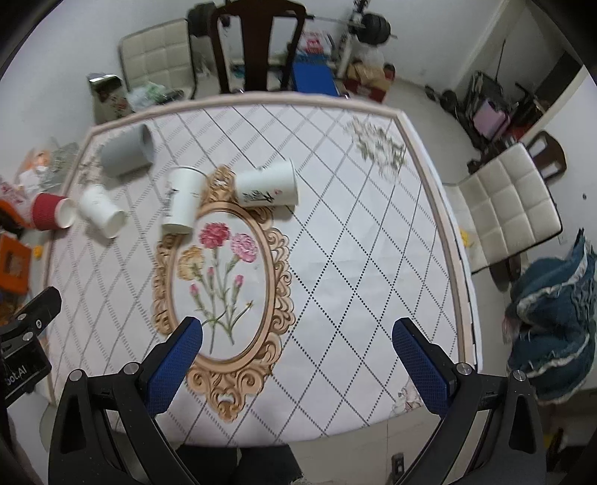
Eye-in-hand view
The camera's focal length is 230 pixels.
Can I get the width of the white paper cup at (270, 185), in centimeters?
5.7 cm
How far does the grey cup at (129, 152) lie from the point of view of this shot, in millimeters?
307 mm
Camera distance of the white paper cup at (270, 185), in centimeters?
31.9 cm
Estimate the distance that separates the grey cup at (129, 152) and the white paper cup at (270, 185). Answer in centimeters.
28.1 cm
